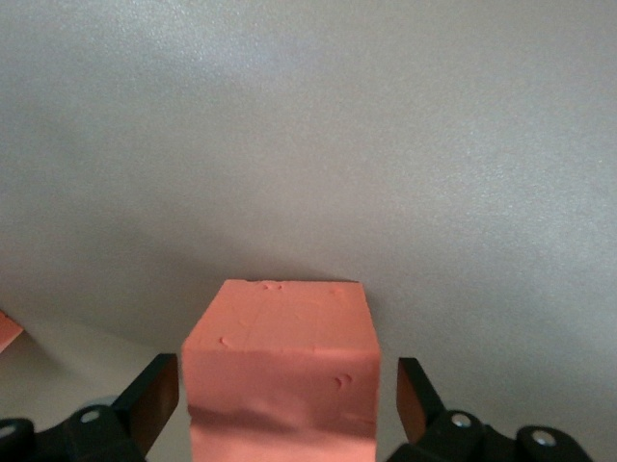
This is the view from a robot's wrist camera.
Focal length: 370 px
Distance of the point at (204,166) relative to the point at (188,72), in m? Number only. 0.038
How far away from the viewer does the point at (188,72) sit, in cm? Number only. 15.0
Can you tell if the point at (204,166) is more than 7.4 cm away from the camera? yes
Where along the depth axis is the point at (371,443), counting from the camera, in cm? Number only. 12.1
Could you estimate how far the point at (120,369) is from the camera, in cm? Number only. 18.2
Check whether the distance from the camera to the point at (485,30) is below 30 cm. yes
